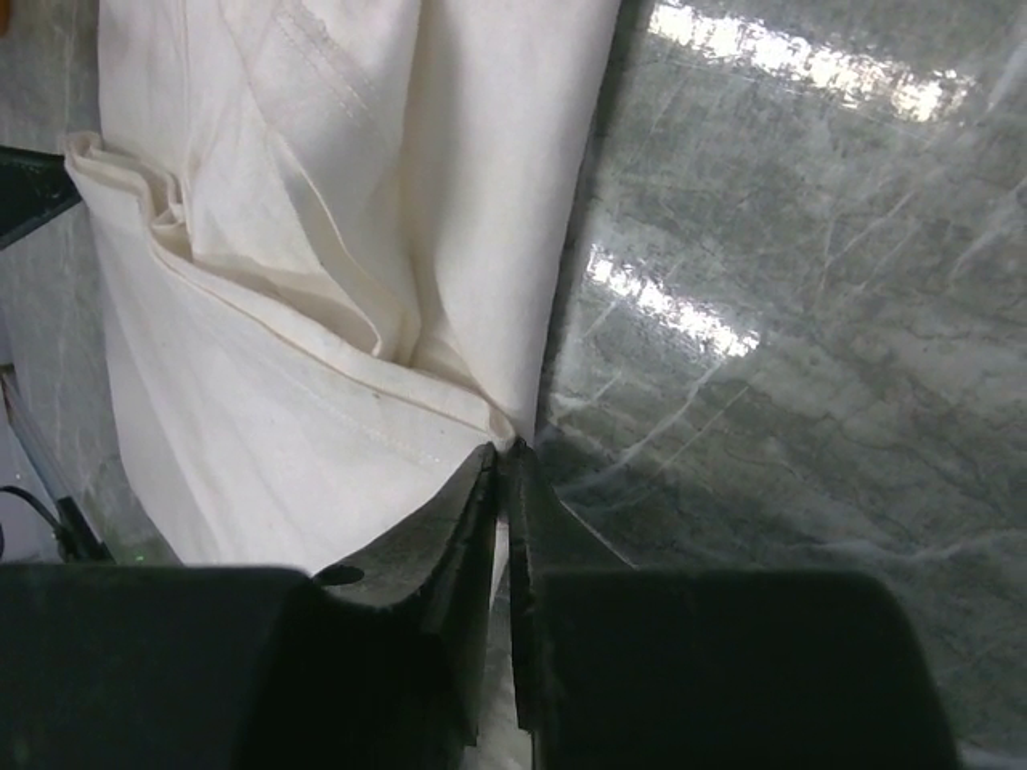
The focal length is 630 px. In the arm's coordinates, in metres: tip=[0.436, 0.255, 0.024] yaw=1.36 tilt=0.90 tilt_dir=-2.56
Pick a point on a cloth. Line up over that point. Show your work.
Cloth: at (326, 185)
Spot straight below the gripper: (524, 451)
Error right in the image ≈ -0.039 m
Error up in the image ≈ 0.062 m
Image right, in the arm's axes = (cos(yaw), sin(yaw)) = (cos(1.36), sin(1.36)) = (0.209, 0.978)
Image up, in the arm's axes = (-sin(yaw), cos(yaw)) = (-0.978, 0.209)
Move = error right × image right + error up × image up = -0.039 × (0.209, 0.978) + 0.062 × (-0.978, 0.209) = (-0.069, -0.025) m
Goal = tip + move = (0.436, 0.255) + (-0.069, -0.025) = (0.367, 0.230) m
Distance to move = √((-0.069)² + (-0.025)²) = 0.073 m
Lined up before moving (within 0.02 m)? 0.073 ≥ 0.02, so no
